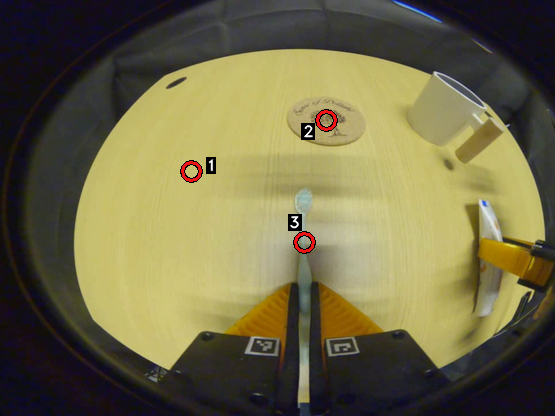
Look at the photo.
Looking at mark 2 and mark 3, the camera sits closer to mark 3.
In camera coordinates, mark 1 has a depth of 20.7 cm.
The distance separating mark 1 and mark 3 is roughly 16.3 cm.
